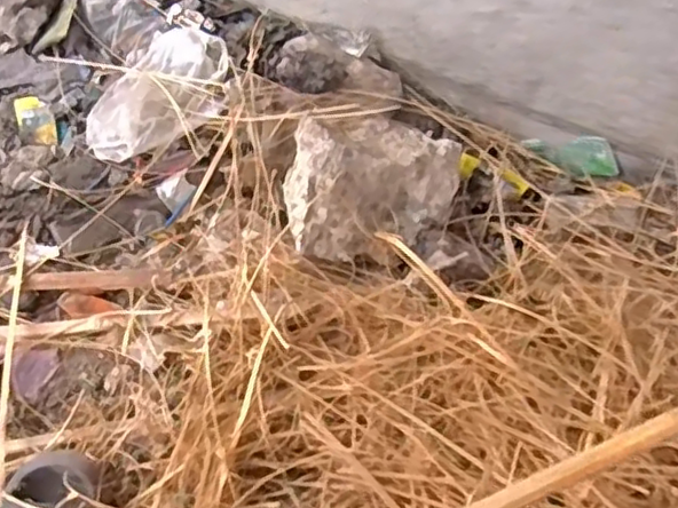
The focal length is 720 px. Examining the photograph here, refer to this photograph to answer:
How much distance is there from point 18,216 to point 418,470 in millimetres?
584

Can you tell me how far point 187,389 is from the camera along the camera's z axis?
0.813 metres

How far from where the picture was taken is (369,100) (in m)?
1.049

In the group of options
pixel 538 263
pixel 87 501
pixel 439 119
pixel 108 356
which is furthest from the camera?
pixel 439 119

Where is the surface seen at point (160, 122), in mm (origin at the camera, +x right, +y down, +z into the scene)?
(-252, -186, 987)

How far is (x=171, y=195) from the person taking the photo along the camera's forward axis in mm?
973

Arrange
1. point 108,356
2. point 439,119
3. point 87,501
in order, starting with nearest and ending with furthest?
point 87,501
point 108,356
point 439,119

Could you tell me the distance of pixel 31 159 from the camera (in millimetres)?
963

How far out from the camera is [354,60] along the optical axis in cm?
107.2

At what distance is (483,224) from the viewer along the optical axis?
3.345ft

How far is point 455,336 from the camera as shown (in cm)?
87.6

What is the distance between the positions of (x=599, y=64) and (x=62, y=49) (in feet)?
2.522

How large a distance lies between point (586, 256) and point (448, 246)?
202mm

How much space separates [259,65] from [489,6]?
12.34 inches

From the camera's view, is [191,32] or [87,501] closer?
[87,501]

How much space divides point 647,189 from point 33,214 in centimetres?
81.3

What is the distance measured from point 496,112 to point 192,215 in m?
0.458

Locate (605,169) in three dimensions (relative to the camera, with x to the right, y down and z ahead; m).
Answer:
(0.359, -0.121, 1.099)

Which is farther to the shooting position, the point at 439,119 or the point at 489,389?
the point at 439,119

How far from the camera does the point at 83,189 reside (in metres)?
0.955

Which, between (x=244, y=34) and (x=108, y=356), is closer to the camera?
(x=108, y=356)

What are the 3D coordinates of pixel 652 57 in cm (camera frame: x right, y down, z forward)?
(36.3, -23.8, 94.4)

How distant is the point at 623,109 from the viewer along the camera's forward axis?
101.3cm
